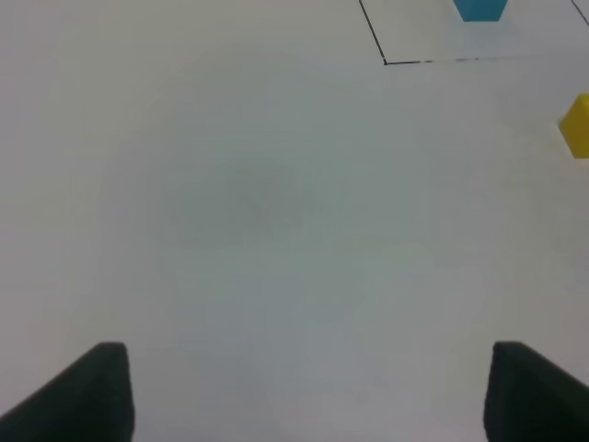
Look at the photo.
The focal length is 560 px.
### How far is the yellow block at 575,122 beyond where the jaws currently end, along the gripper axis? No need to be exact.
Around 0.36m.

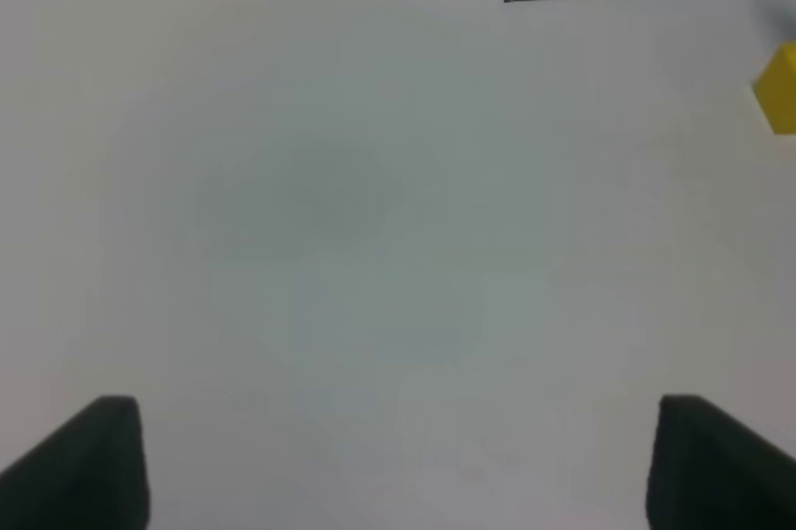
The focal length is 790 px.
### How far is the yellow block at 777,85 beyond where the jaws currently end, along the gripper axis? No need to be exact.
Around 0.36m.

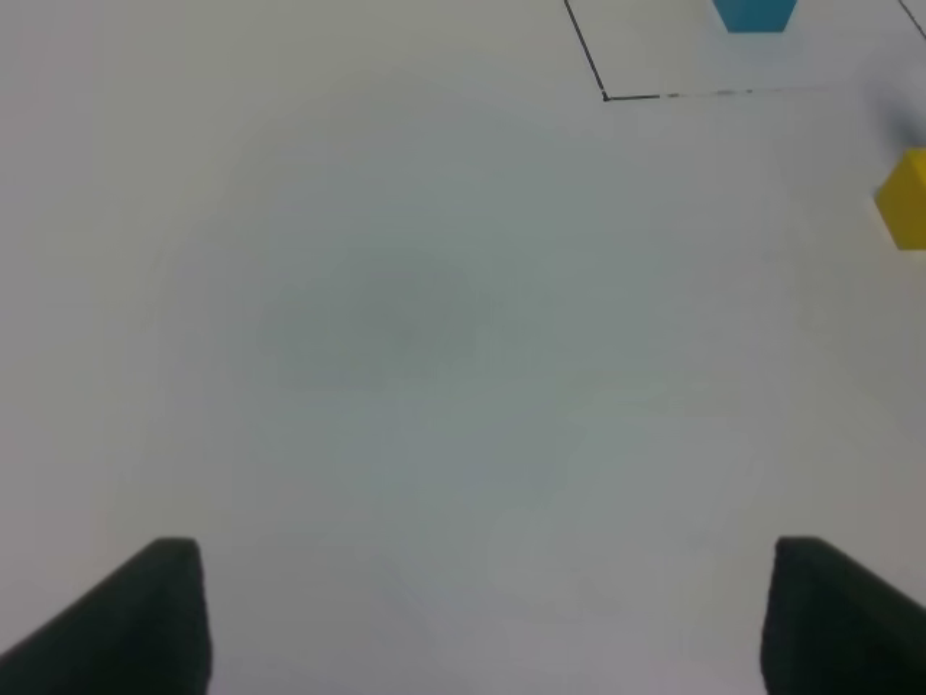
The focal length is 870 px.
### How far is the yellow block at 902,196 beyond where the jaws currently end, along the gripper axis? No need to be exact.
Around 0.36m.

